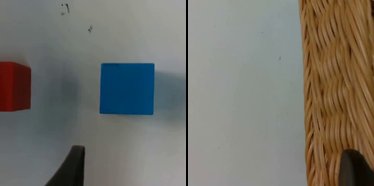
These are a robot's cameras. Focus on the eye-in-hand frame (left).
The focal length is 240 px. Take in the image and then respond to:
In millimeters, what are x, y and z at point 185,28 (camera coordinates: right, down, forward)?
(104, -72, 270)

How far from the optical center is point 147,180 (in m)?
0.27

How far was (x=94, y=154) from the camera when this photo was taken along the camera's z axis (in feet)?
0.89

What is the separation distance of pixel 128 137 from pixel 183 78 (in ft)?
0.30

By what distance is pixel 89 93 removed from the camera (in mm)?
275

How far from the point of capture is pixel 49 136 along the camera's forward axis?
277 millimetres

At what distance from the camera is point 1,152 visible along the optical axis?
280 mm

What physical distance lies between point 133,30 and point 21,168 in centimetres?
20.8

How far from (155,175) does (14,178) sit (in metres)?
0.16

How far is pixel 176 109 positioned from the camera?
0.876 feet

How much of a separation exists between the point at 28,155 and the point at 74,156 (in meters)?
0.20

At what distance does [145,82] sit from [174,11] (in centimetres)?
10.7

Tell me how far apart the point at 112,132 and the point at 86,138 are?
0.03 metres

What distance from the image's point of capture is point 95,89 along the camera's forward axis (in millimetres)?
275

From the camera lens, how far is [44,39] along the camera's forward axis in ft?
0.93

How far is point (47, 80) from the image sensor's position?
0.917 feet

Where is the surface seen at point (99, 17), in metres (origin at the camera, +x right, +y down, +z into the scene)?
(0.007, -0.087, 0.278)

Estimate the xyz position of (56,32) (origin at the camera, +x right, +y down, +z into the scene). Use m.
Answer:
(-0.043, -0.071, 0.281)
